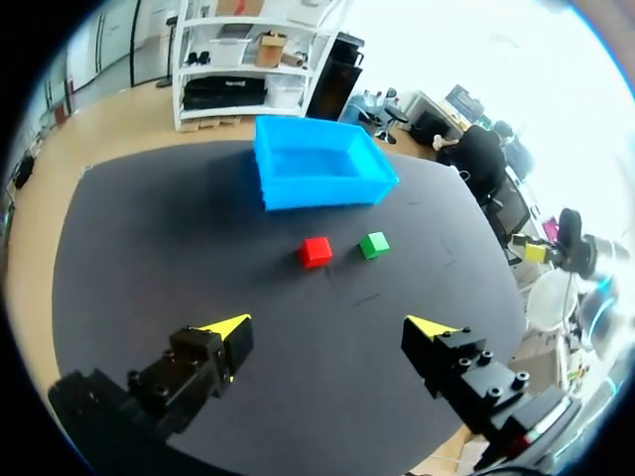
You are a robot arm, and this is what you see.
Tell me the distance from the camera to the green cube at (374, 245). Report lengths in centimeters. Reply in plain English.
Answer: The green cube at (374, 245) sits about 30.3 cm away.
Distance of the red cube at (316, 251) from the lens? Report lengths in centimeters. Reply in plain English.
Answer: 26.6 cm.
Is it the spot at (240, 82) or the spot at (422, 248) that's farther from the camera? Reply in plain English.
Answer: The spot at (240, 82), I'd say.
How far is the spot at (417, 80) from where the picture was taken? Report lengths in centimeters. Reply in plain English.
Answer: It's roughly 177.8 cm from the lens.
The spot at (436, 88) — depth? Report lengths in centimeters. Reply in plain English.
Answer: It's about 188.6 cm away.
How far away from the viewer does the spot at (239, 223) sit? Report lengths in centimeters. Reply in plain English.
Answer: Roughly 27.7 cm.
For this image, determine the depth of the spot at (267, 87). Report lengths in centimeters. Reply in plain English.
Answer: Approximately 138.1 cm.
camera to the spot at (296, 398) distance pls
Report lengths in centimeters. Reply in plain English.
Answer: Maybe 19.3 cm.
